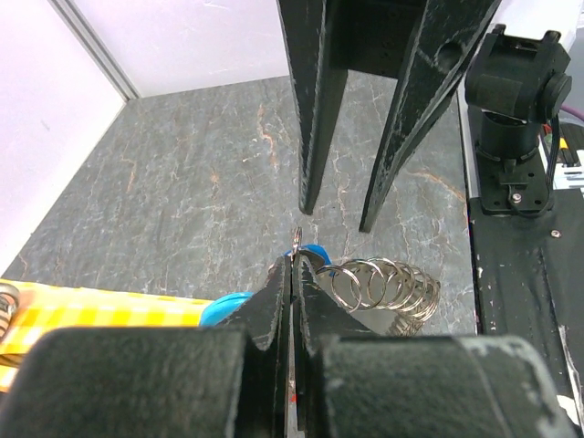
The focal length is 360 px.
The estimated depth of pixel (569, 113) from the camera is 44.3 centimeters.
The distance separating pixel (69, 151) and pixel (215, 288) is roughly 51.3 centimeters.
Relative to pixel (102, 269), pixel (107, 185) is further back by 12.6 centimeters.
